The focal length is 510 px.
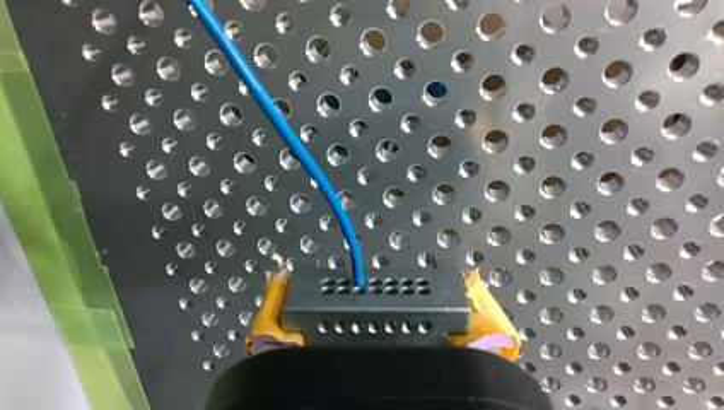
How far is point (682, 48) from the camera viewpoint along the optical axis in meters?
0.166

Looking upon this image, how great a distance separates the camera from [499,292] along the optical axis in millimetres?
221

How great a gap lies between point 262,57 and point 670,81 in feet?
0.465

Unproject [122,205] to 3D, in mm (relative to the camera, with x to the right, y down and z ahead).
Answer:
(-109, -6, 233)

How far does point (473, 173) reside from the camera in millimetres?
199

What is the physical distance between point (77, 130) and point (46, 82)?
0.070ft

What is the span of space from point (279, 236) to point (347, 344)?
0.393ft

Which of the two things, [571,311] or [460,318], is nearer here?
[460,318]

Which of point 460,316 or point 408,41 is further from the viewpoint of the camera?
point 408,41

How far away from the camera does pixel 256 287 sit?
24.2 centimetres

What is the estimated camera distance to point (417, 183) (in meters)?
0.203

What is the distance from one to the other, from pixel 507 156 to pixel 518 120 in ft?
0.046

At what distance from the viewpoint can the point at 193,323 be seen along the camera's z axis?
10.23 inches

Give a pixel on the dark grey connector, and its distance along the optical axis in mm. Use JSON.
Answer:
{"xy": [376, 301], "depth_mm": 113}

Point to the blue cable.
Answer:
[286,135]

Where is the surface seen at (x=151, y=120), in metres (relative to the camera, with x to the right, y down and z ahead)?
(-0.087, -0.040, 0.210)

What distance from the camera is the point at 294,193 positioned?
215 millimetres

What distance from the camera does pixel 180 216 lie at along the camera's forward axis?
23.1cm

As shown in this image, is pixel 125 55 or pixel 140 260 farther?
pixel 140 260
